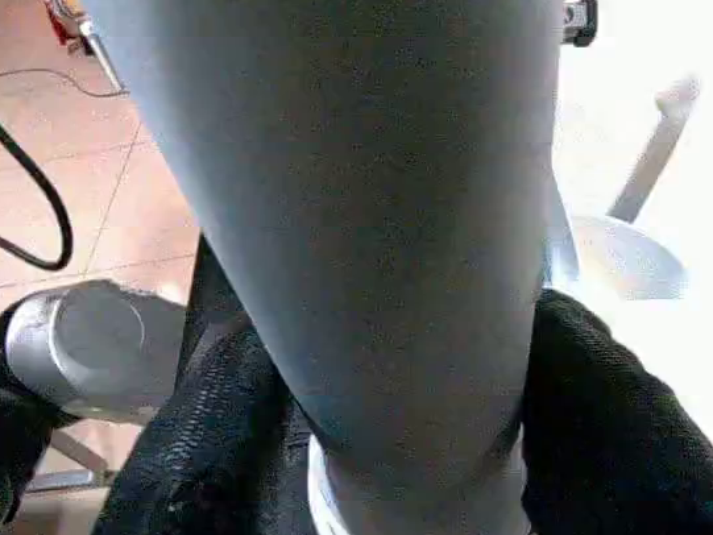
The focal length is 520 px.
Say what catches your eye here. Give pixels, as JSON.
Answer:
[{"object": "leg", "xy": [376, 189]}]

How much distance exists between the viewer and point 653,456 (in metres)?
0.067

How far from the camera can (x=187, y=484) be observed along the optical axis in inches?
2.54

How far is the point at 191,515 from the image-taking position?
0.063 meters

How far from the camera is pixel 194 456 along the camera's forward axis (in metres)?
0.067

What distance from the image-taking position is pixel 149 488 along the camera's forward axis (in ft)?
0.209

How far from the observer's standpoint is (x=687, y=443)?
2.63 inches
